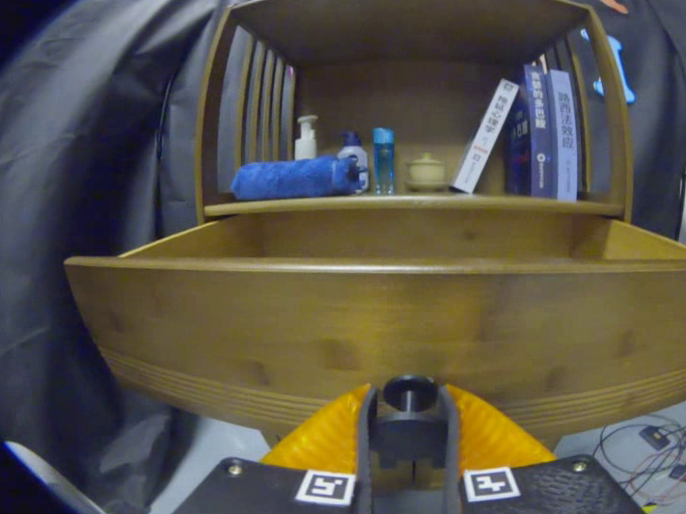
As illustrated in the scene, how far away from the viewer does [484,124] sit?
1.475ft

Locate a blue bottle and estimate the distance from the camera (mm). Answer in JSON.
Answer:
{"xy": [383, 160], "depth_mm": 582}

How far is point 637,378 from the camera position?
118 mm

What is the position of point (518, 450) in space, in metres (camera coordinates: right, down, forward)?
(0.054, 0.075, 0.074)

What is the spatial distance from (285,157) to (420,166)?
0.285 m

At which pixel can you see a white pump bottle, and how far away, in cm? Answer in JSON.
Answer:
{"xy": [306, 138], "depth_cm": 60.5}

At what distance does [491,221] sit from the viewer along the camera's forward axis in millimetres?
387

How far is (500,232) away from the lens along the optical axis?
0.390 m

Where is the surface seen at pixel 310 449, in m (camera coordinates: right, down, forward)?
(-0.016, 0.076, 0.091)

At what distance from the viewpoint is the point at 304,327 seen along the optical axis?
0.507 feet

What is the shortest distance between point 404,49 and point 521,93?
0.937 feet

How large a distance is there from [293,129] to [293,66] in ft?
0.626

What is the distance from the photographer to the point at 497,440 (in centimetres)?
8.4

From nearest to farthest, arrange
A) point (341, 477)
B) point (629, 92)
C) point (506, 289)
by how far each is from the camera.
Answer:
point (341, 477) < point (506, 289) < point (629, 92)

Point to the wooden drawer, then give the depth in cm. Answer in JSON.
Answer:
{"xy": [411, 325], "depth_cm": 14.2}

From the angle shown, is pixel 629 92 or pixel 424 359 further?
pixel 629 92

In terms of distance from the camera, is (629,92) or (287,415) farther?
(629,92)

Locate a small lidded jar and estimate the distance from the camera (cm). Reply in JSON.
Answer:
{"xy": [426, 172], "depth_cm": 54.8}

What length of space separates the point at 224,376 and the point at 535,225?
0.414 m

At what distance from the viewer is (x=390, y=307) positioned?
142mm

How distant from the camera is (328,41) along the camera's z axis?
0.494 meters
